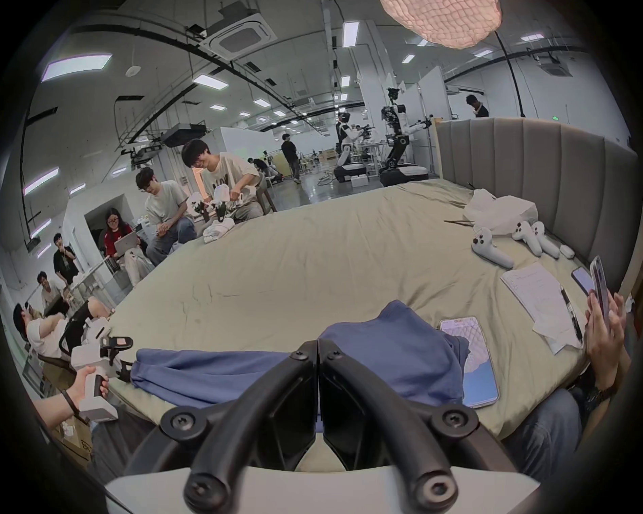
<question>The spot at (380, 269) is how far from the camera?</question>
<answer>438 mm</answer>
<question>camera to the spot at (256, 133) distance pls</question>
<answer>6421 mm</answer>
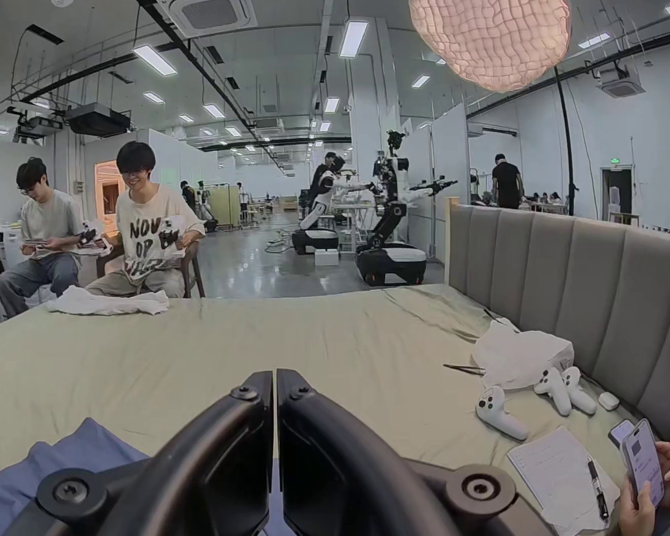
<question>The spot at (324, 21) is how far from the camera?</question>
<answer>3929 mm</answer>
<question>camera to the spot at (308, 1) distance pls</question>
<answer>4083 mm</answer>
